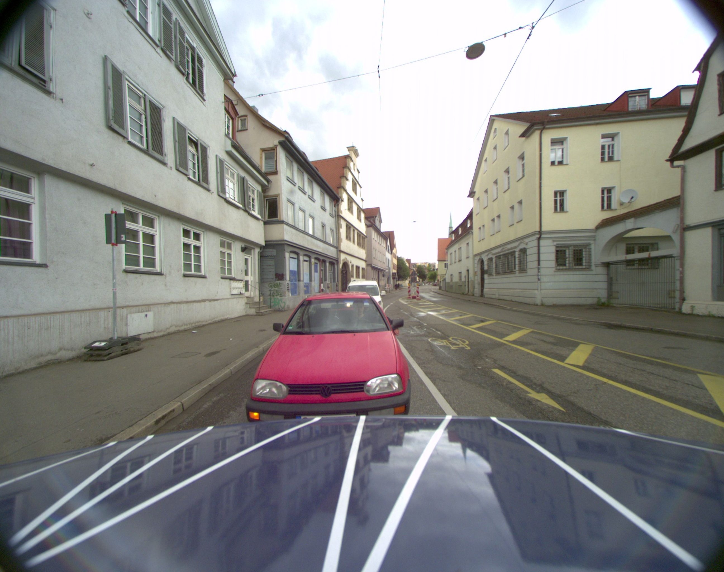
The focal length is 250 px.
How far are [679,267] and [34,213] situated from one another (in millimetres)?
20228

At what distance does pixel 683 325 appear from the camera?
28.9 feet

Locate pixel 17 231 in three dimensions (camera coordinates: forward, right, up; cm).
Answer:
(438, -595, 99)

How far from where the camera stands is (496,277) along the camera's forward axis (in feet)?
71.5

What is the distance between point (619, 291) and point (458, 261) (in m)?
20.2

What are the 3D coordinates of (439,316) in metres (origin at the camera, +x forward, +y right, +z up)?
(12.62, 3.76, -1.37)

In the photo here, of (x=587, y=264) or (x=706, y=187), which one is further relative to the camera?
(x=587, y=264)

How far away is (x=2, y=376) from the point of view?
396 cm

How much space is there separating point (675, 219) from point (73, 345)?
20433 mm

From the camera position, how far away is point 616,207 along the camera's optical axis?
48.5 feet

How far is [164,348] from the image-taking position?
644 cm

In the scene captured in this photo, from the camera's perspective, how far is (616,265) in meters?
14.6

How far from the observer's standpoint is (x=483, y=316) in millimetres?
12796

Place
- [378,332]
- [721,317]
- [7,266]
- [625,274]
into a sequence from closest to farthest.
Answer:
[378,332]
[7,266]
[721,317]
[625,274]

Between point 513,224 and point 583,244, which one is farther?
point 513,224

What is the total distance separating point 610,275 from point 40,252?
74.4 ft

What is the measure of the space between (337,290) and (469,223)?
741 inches

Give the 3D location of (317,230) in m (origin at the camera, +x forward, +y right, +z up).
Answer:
(19.23, -3.47, 4.45)

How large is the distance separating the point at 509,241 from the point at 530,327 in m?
11.6

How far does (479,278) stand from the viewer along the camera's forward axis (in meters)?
26.3

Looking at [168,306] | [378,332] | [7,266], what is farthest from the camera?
[168,306]

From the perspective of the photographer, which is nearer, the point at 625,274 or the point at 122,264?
the point at 122,264

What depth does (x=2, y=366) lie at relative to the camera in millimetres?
3986
